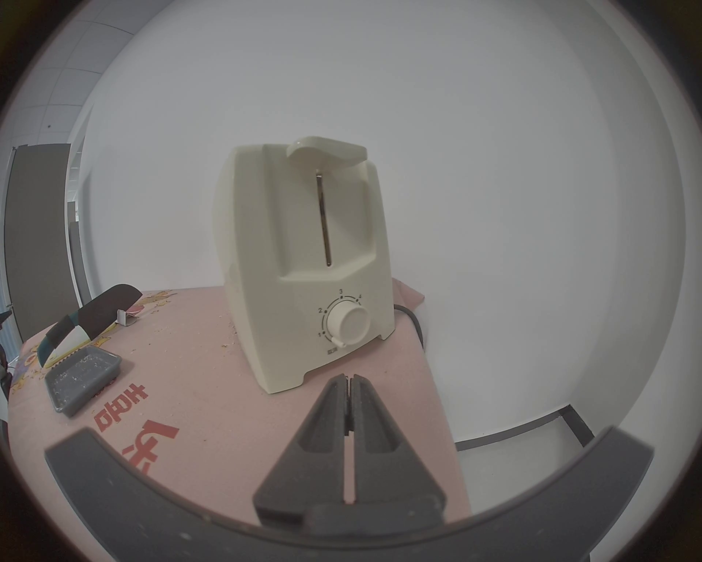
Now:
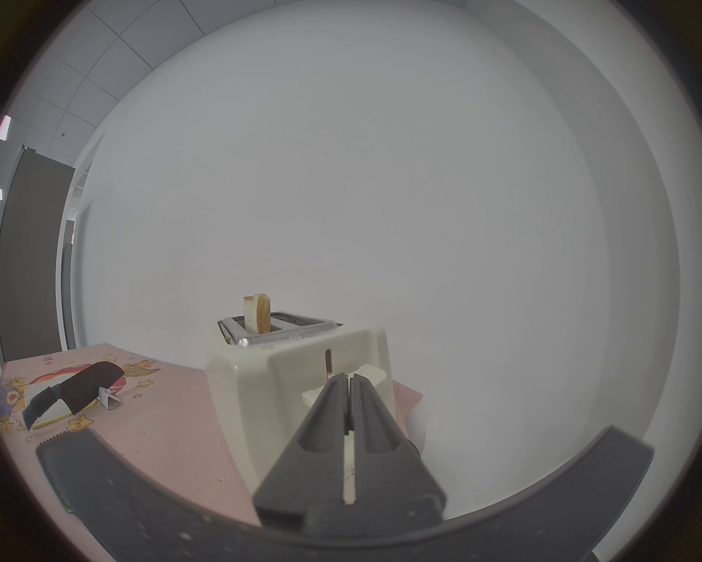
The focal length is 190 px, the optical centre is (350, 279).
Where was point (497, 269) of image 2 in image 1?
[498, 175]
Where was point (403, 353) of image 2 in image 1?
[405, 251]
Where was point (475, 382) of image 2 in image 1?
[477, 288]
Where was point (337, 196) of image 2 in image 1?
[338, 105]
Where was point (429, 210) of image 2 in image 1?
[429, 115]
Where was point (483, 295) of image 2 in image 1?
[484, 199]
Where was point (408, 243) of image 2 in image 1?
[409, 143]
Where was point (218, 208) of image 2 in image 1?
[223, 131]
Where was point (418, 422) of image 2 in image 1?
[420, 325]
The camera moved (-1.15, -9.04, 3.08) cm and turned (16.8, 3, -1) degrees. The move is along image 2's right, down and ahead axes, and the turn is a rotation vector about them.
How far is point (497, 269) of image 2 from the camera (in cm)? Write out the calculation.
In image 1: (498, 175)
Lens distortion: too large to triangulate
Depth by eye ≈ 34.0 cm
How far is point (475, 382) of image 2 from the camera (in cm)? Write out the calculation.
In image 1: (477, 288)
Lens distortion: too large to triangulate
Depth by eye ≈ 33.7 cm
